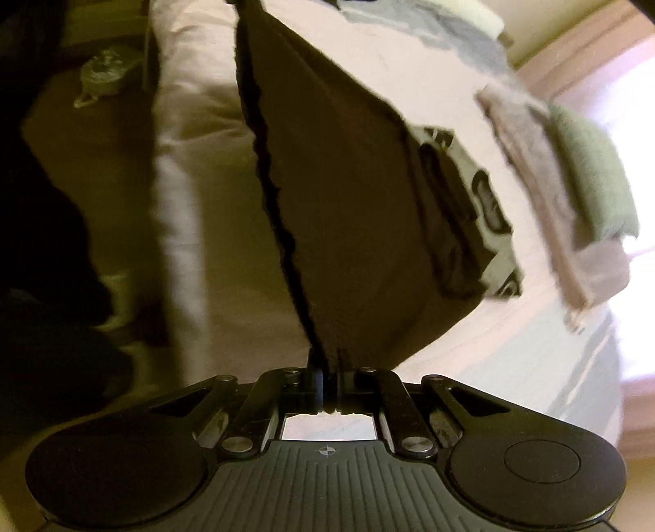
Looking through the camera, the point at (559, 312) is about 21 inches away.
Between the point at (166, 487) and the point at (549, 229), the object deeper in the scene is the point at (549, 229).
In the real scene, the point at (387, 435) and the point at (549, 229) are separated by 32 inches, point to point.
